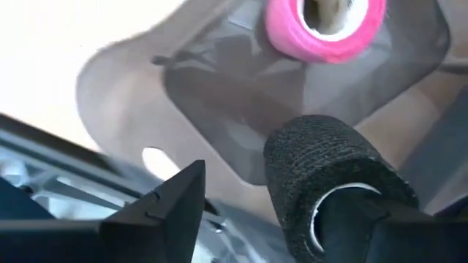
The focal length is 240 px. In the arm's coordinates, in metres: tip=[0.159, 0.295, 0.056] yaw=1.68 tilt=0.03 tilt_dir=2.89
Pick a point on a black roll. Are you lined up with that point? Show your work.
Black roll: pixel (330, 175)
Spot straight below the gripper: (245, 121)
Offset right in the image ≈ 0.025 m
Offset up in the image ≈ 0.009 m (measured parallel to the ground, though from here the point appears below the landing spot)
Image right, in the arm's axes = (cos(yaw), sin(yaw)) = (cos(1.68), sin(1.68)) = (-0.109, 0.994)
Image up, in the arm's axes = (-sin(yaw), cos(yaw)) = (-0.994, -0.109)
Move = offset right * image right + offset up * image up = 0.025 * (-0.109, 0.994) + 0.009 * (-0.994, -0.109) = (-0.012, 0.024) m
Goal = tip + move = (0.159, 0.295) + (-0.012, 0.024) = (0.147, 0.319) m
Length of the move = sqrt((-0.012)^2 + 0.024^2) = 0.027 m
Lined up (within 0.02 m)? 0.027 >= 0.02, so no
